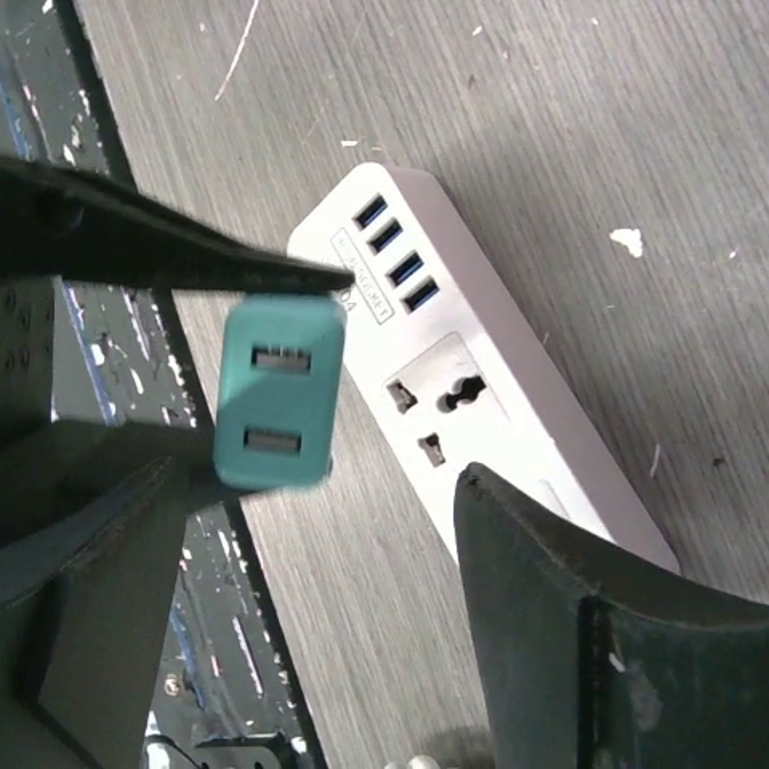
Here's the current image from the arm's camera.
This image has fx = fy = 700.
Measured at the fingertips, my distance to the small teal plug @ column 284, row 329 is 3.2 centimetres.
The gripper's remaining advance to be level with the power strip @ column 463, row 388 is 5.3 centimetres.
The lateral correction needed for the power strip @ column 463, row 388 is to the right.
